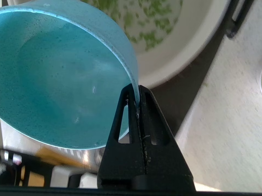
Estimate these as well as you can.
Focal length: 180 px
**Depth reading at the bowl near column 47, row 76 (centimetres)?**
about 14.6 centimetres

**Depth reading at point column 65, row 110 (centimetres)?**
about 15.4 centimetres

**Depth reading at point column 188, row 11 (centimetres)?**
about 22.0 centimetres

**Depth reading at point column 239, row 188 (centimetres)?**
about 39.6 centimetres

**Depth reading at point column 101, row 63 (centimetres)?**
about 15.0 centimetres

